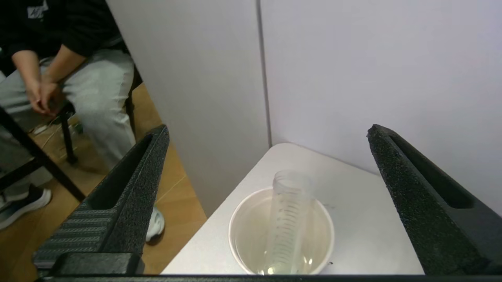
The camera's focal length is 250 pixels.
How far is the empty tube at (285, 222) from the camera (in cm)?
20.7
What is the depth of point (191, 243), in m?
0.304
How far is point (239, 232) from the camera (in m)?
0.212
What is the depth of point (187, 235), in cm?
118.2
